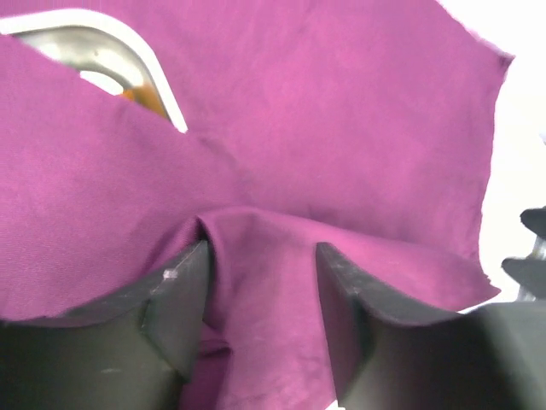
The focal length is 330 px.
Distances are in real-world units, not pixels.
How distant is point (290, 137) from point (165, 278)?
0.494 feet

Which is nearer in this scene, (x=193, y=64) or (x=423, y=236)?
(x=193, y=64)

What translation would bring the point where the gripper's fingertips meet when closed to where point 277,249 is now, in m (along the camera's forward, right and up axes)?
(0.032, 0.007, -0.006)

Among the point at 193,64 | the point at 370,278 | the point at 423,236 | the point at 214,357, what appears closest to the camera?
the point at 370,278

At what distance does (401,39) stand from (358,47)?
5.8 centimetres

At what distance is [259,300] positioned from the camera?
0.579ft

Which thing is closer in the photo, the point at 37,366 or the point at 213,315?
the point at 37,366

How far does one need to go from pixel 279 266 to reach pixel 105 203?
93 mm

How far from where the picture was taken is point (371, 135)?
28.3 centimetres

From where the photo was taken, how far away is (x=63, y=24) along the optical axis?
0.14 m

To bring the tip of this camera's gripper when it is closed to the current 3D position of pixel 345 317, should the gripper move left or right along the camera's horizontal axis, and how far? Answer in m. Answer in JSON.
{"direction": "right", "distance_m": 0.028}

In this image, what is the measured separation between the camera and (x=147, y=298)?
110mm

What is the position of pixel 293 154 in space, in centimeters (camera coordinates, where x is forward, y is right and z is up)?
(24.2, 1.3, 4.0)

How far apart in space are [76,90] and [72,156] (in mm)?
31

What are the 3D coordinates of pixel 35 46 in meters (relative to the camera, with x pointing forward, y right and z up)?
(0.147, -0.107, 0.072)

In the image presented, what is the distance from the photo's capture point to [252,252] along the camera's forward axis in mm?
179

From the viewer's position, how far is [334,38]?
26.6 cm

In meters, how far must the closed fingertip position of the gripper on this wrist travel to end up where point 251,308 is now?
0.04

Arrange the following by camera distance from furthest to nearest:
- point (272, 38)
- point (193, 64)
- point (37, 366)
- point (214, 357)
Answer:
point (272, 38), point (193, 64), point (214, 357), point (37, 366)

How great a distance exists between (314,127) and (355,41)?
9.0 cm

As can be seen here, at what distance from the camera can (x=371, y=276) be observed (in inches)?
4.38

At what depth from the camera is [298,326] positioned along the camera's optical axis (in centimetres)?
18.4

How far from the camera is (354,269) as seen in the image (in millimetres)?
119

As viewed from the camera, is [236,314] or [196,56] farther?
[196,56]

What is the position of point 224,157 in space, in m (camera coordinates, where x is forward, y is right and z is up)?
(0.216, -0.033, 0.034)

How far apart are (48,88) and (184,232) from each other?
90 millimetres

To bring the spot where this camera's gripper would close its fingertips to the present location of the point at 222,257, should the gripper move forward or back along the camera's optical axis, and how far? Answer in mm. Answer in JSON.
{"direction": "forward", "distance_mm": 20}
